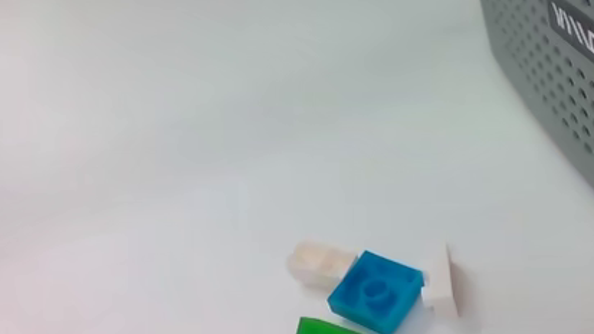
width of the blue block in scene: 3.3 cm
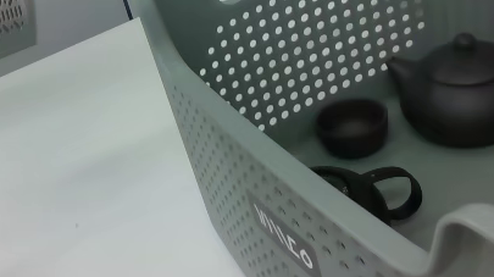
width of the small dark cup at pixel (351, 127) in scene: 4.6 cm
